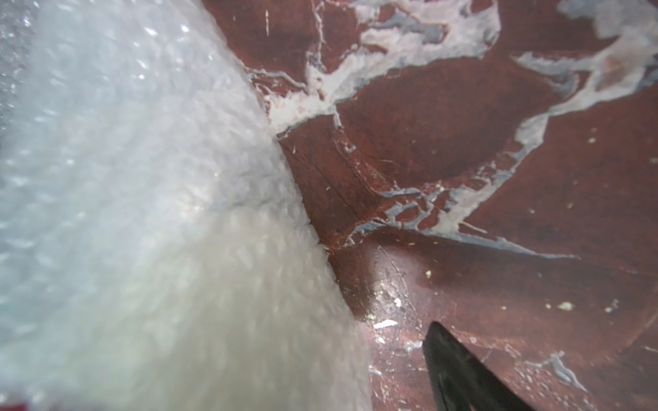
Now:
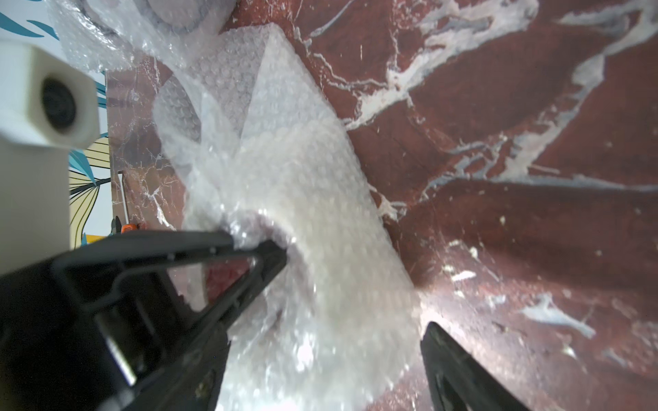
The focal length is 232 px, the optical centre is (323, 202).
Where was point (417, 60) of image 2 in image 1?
[349, 62]
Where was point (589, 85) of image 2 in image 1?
[529, 146]
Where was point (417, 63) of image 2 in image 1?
[349, 66]
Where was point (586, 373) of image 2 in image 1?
hidden
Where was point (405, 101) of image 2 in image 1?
[331, 117]
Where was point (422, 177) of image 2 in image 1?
[349, 220]
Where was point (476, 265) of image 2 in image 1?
[399, 314]
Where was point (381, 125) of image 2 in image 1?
[298, 144]
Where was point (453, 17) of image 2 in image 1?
[400, 9]
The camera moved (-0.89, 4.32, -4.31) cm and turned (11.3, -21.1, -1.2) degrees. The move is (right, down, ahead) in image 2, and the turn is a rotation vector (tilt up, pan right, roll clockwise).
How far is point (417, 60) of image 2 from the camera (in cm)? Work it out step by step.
In image 1: (349, 62)
Lens distortion: small, but non-square pixels can throw off triangulation
Depth ≈ 13.5 cm
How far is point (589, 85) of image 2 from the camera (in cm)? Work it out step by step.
In image 1: (529, 146)
Lens distortion: small, but non-square pixels can throw off triangulation
Depth ≈ 9.9 cm
